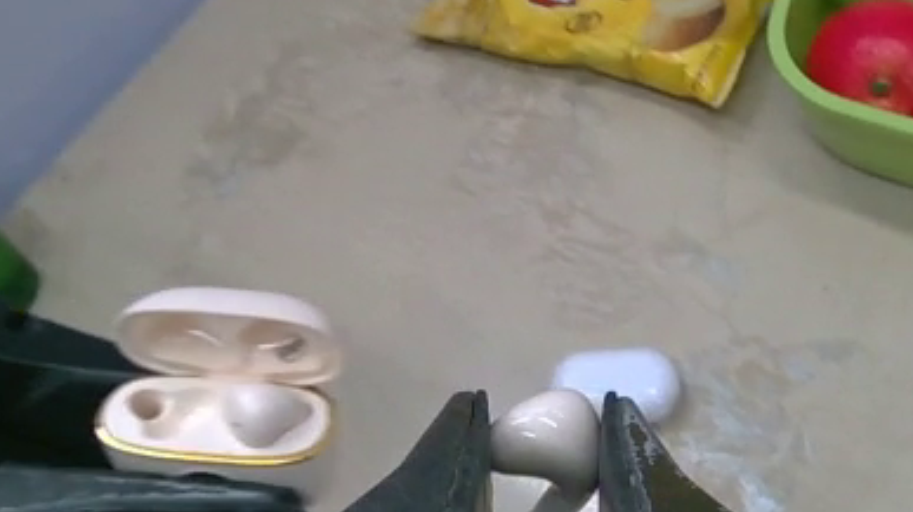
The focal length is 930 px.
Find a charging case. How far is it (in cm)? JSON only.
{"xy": [237, 409], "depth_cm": 21.0}
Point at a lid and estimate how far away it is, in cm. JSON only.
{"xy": [189, 331], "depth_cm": 21.7}
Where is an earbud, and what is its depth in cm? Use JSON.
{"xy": [546, 437], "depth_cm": 14.0}
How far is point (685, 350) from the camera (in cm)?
49.8
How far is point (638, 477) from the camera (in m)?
0.105
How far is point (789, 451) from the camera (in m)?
0.459
